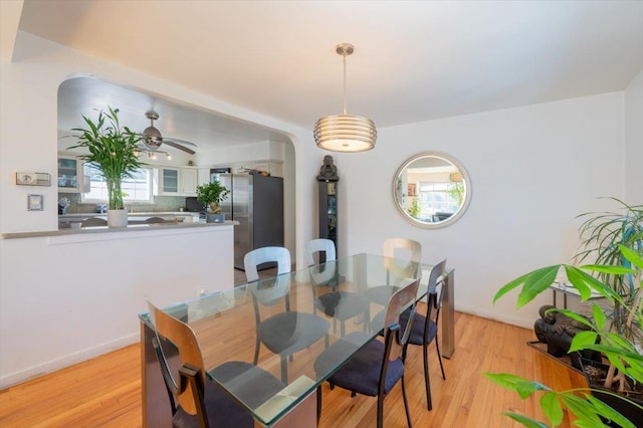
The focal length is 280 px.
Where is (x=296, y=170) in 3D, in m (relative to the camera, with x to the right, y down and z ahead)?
(-0.35, -0.62, 3.99)

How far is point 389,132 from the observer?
3.79 meters

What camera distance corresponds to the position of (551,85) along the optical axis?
8.02ft

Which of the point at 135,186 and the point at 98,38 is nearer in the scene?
the point at 98,38

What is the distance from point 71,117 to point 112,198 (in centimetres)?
263

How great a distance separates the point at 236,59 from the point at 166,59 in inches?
20.9

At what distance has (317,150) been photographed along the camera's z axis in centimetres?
421

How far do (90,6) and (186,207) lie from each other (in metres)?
5.49

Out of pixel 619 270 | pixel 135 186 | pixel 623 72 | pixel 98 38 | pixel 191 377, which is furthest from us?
pixel 135 186

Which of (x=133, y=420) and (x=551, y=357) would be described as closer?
(x=133, y=420)

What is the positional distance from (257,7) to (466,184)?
275 centimetres

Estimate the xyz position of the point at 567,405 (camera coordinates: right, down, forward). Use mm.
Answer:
(455, 355, 523)

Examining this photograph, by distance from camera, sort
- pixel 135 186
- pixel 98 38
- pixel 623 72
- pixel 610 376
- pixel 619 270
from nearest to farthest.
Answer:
pixel 619 270 → pixel 610 376 → pixel 98 38 → pixel 623 72 → pixel 135 186

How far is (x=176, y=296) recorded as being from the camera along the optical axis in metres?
2.70

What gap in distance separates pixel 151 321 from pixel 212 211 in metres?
2.09

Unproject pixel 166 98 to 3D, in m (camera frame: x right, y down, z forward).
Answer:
(-1.39, -1.03, 2.53)

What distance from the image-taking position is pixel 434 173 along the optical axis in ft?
11.4

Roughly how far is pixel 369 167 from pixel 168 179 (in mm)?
4542

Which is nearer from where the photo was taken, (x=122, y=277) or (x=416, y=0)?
(x=416, y=0)

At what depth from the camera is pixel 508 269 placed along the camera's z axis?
9.91 ft

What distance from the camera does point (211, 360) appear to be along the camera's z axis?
1357mm

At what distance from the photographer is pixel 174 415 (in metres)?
1.15

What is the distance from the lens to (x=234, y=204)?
517cm
